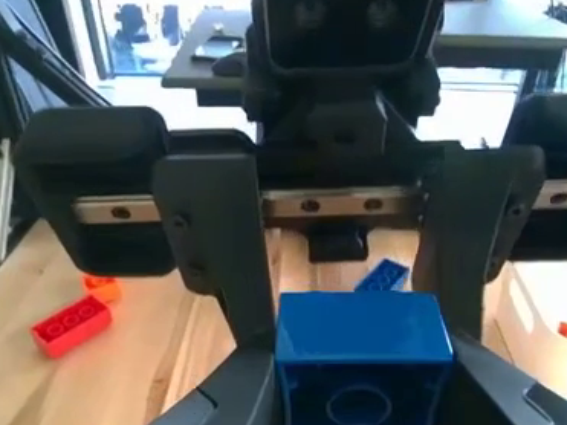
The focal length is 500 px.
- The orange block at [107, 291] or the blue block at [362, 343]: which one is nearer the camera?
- the blue block
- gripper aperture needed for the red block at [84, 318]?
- ~3.6 centimetres
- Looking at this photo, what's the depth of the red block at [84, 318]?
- ~46.1 centimetres
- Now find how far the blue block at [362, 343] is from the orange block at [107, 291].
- ~45.7 centimetres
